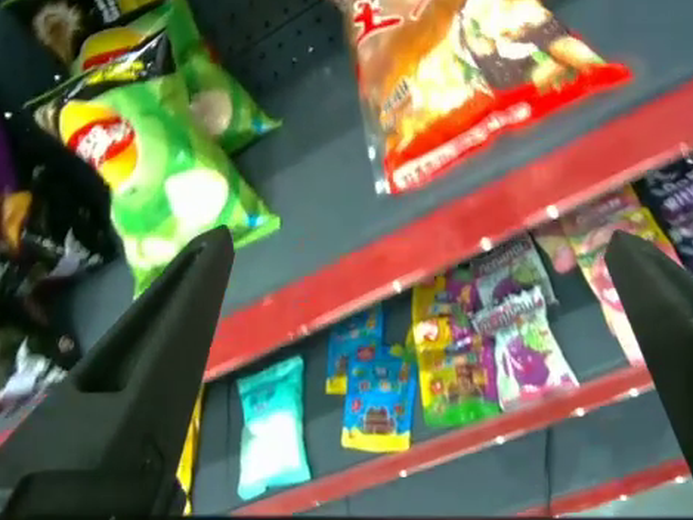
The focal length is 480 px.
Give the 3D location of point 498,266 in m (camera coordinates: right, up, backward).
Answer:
(0.240, -0.011, -0.752)

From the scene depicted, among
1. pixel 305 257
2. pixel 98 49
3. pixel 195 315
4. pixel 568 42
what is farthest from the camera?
pixel 98 49

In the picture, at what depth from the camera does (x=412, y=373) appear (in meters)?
0.733

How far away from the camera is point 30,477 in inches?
2.59

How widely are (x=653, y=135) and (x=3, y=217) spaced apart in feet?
1.876

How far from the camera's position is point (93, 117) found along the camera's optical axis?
410 mm

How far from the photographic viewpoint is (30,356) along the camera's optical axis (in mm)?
457

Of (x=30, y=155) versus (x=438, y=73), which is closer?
(x=438, y=73)

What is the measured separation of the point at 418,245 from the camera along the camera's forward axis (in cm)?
34.3

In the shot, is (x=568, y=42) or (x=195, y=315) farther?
(x=568, y=42)

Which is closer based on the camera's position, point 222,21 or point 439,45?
point 439,45

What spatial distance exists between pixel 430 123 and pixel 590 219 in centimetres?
46.3

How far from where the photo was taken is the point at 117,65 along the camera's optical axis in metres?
0.411

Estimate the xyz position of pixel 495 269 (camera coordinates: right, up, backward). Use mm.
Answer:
(236, -16, -755)

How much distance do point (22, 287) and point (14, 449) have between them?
51.7 cm

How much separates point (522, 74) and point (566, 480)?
847mm

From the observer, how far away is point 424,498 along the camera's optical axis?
1.003m

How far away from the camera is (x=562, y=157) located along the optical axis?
302 mm

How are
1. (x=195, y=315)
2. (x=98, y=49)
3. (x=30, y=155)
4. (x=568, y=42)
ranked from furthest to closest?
1. (x=30, y=155)
2. (x=98, y=49)
3. (x=568, y=42)
4. (x=195, y=315)

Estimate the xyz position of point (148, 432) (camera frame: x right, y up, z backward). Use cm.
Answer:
(-3.2, -2.8, -8.2)

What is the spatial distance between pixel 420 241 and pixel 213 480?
702 millimetres

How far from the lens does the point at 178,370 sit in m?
0.094

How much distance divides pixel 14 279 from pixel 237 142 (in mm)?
251
